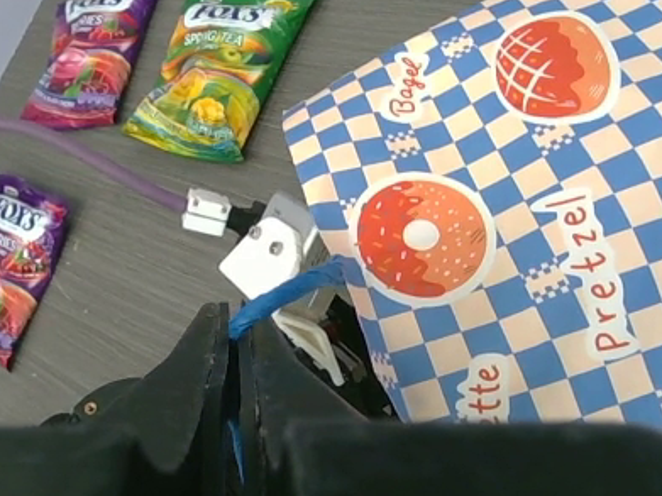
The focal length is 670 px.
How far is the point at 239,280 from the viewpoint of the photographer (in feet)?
0.863

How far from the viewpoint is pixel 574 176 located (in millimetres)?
238

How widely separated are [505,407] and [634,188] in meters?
0.083

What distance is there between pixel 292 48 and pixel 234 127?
89mm

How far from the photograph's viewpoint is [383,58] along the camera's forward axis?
0.281m

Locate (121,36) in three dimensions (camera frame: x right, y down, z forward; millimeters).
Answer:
(-199, -201, 608)

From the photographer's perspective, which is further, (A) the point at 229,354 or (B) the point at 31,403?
(B) the point at 31,403

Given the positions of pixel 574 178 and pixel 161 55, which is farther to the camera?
pixel 161 55

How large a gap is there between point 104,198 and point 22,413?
0.651 ft

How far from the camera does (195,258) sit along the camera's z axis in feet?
1.691

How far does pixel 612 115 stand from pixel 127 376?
39.5cm

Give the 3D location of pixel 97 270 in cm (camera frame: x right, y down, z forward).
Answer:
(-20.1, 1.9, 55.4)

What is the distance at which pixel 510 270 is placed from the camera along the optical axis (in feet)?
0.773

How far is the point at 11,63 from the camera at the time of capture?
0.712m

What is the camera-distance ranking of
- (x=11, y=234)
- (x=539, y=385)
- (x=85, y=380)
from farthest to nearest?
1. (x=11, y=234)
2. (x=85, y=380)
3. (x=539, y=385)

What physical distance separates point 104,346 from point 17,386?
0.322 feet

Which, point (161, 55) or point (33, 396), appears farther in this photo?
point (161, 55)

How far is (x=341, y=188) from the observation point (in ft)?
0.837

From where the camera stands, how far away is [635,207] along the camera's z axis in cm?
23.1

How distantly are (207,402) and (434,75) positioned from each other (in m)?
0.205

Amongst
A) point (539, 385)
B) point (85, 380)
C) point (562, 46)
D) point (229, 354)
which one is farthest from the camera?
point (85, 380)

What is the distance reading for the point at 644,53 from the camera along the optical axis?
0.805ft

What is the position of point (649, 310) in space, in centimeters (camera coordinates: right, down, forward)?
(10.1, 2.0, 22.7)
